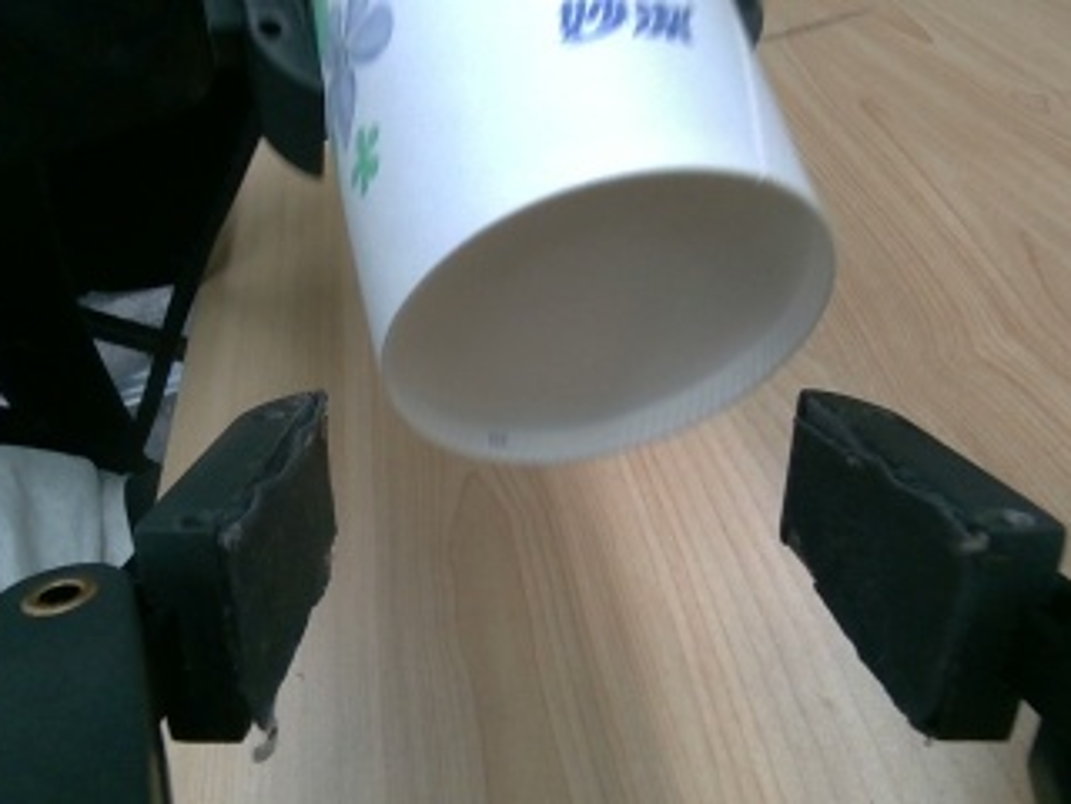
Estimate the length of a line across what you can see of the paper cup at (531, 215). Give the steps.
Physical size ≈ 5.0 cm
Opposite edges: (353, 245), (802, 171)
Size in the image = sqrt((802 - 353)^2 + (245 - 171)^2) = 455 px
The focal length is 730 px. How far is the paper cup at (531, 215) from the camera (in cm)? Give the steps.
Depth = focal length * physical size / size in the image = 730 * 5.0 / 455 = 8.0 cm
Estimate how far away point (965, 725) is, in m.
0.071
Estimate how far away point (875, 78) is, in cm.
36.7
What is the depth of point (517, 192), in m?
0.069
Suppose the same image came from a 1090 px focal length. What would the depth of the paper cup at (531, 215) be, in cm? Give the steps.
Depth = focal length * physical size / size in the image = 1090 * 5.0 / 455 = 12.0 cm
